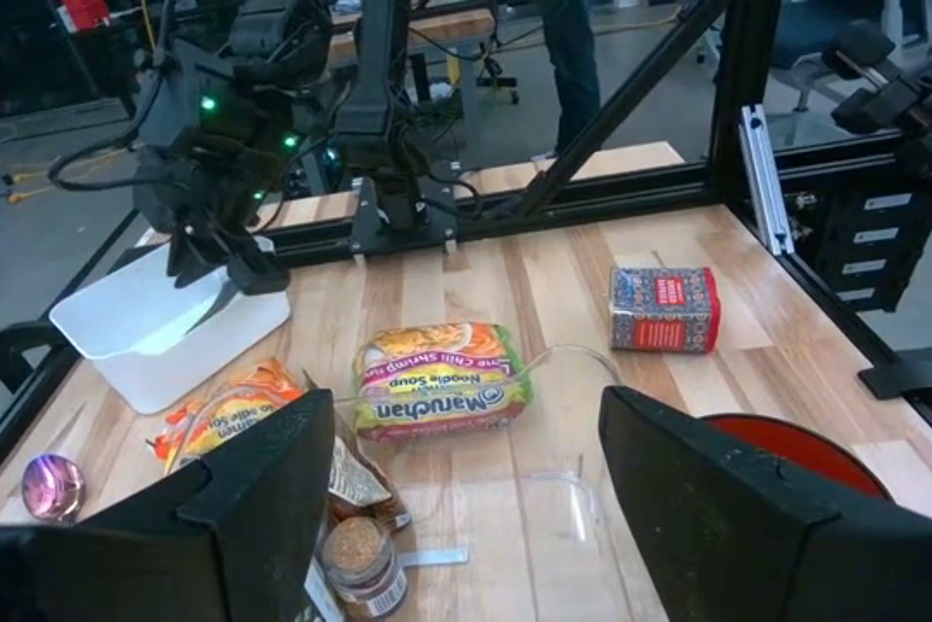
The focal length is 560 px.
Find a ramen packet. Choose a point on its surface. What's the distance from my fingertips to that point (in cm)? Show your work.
Where the fingertips would meet: at (476, 414), depth ≈ 11.0 cm
Ramen packet: at (442, 382), depth ≈ 42.4 cm
Ahead = object depth - fingertip depth = 42.4 - 11.0 = 31.4 cm
Right of the fingertips ≈ 0.3 cm
Down from the fingertips ≈ 3.1 cm
Total distance = √(ahead² + right² + down²) = √(31.4² + 0.3² + 3.1²) = 31.6 cm
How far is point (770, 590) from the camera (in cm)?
6.3
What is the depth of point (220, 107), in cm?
39.4
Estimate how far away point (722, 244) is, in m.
0.566
